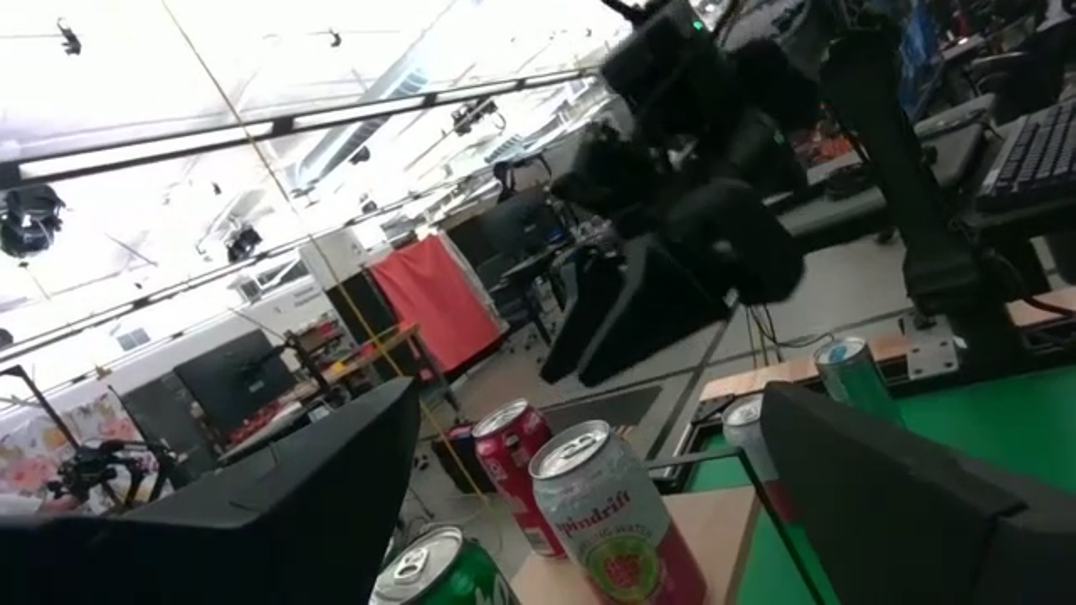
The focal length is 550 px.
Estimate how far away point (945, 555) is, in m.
0.064
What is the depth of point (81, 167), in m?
2.259
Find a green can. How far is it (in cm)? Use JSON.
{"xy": [443, 572], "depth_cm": 26.7}
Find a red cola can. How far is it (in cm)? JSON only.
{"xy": [513, 434], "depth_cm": 42.5}
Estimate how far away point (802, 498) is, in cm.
9.3
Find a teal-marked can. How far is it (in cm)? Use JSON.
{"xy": [853, 380], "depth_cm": 52.7}
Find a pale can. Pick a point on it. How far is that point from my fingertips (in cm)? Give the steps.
Where the fingertips would meet: at (593, 402), depth ≈ 11.0 cm
Pale can: at (596, 493), depth ≈ 30.1 cm
Forward = object depth - fingertip depth = 30.1 - 11.0 = 19.1 cm
Right of the fingertips ≈ 1.9 cm
Down from the fingertips ≈ 8.4 cm
Distance = sqrt(forward^2 + right^2 + down^2) = sqrt(19.1^2 + 1.9^2 + 8.4^2) = 21.0 cm
